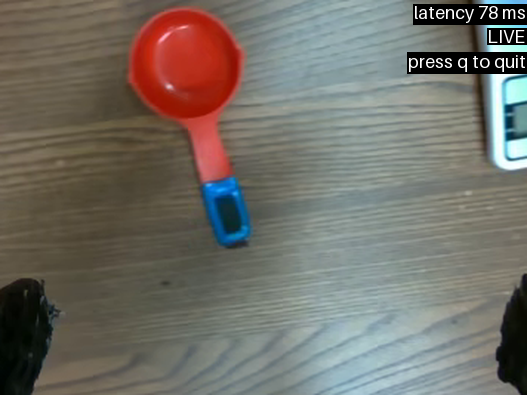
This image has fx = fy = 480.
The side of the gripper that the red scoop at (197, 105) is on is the left.
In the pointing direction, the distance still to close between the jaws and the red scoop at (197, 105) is 20.3 cm.
